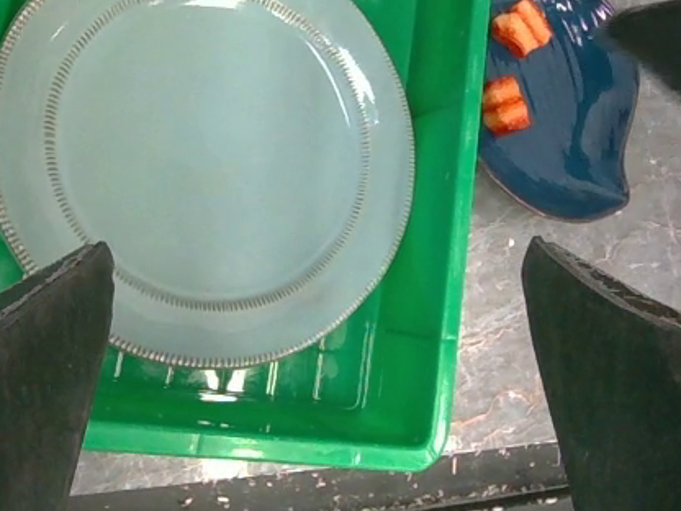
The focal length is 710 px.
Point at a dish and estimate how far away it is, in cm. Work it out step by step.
Position in the image: (198, 135)
Endpoints: (28, 1), (372, 287)
Apparent span = √((372 − 28)² + (287 − 1)²) = 447 px
Physical span ≈ 21.8 cm
Distance from the camera = focal length × physical span ÷ apparent span = 710 × 21.8 ÷ 447 = 34.6 cm
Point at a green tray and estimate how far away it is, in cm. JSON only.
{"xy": [344, 405], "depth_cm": 37.9}
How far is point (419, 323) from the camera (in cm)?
36.3
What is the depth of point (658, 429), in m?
0.089
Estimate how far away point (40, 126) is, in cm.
31.8
